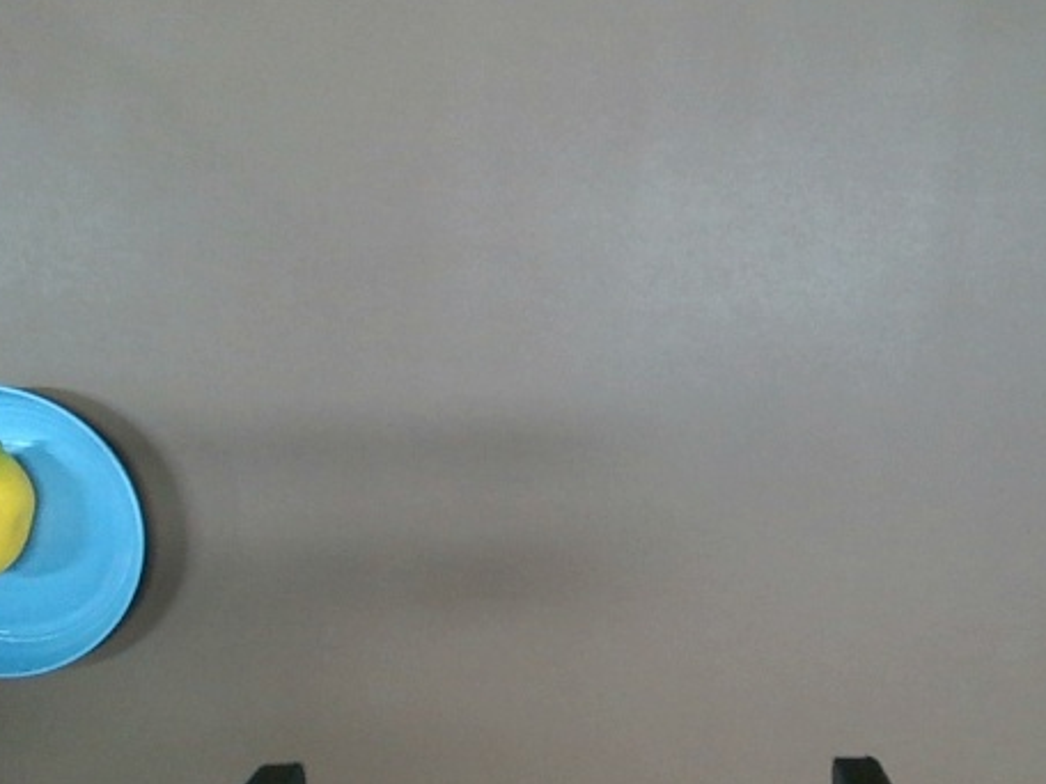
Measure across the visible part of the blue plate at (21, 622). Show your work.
Physical span ≈ 19.3 cm
Edges: (18, 390), (18, 675)
Apparent span = 675 - 390 = 285 px
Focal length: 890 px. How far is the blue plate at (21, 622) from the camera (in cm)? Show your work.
Distance from the camera = focal length · physical span / apparent span = 890 · 19.3 / 285 = 60.3 cm
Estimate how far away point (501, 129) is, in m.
0.574
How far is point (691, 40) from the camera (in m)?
0.568
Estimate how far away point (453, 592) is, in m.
0.614
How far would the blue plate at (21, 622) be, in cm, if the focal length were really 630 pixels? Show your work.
Distance from the camera = focal length · physical span / apparent span = 630 · 19.3 / 285 = 42.7 cm
